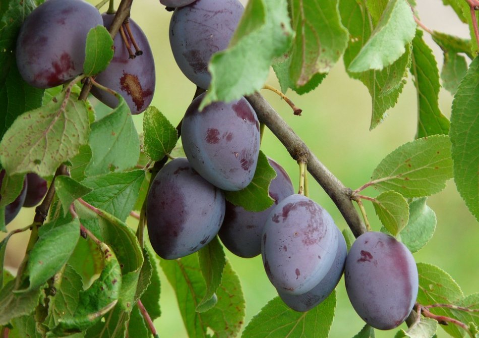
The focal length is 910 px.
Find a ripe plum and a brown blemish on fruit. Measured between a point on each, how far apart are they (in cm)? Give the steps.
Ripe plum: pixel (182, 211), depth ≈ 38.3 cm
Brown blemish on fruit: pixel (133, 89), depth ≈ 38.4 cm
Difference across the image ≈ 5.5 cm
Depth difference = 38.4 - 38.3 = 0.1 cm
Total distance = √(difference across the image² + depth difference²) = √(5.5² + 0.1²) = 5.5 cm
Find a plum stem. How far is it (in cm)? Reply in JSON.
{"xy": [312, 162], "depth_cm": 40.5}
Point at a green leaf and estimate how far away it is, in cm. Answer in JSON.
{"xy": [426, 90], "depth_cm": 46.0}
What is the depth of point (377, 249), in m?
0.382
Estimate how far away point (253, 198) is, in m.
0.386
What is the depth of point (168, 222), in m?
0.384
